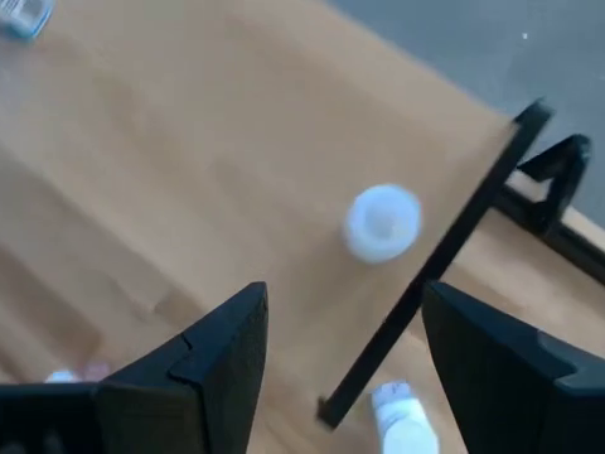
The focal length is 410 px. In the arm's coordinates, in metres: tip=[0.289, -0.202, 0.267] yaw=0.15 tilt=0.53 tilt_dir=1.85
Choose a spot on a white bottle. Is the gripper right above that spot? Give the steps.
White bottle: at (407, 434)
Where the gripper would land: (349, 297)
Offset right in the image ≈ 0.040 m
Offset up in the image ≈ -0.095 m
Image right, in the arm's axes = (cos(yaw), sin(yaw)) = (cos(0.15), sin(0.15)) = (0.989, 0.149)
Image up, in the arm's axes = (-sin(yaw), cos(yaw)) = (-0.149, 0.989)
Move = offset right × image right + offset up × image up = 0.040 × (0.989, 0.149) + (-0.095) × (-0.149, 0.989) = (0.054, -0.088) m
Target = tip + move = (0.289, -0.202) + (0.054, -0.088) = (0.343, -0.290) m
Length of the move = √(0.054² + (-0.088)²) = 0.103 m
Lined up (within 0.02 m)? 0.103 ≥ 0.02, so no
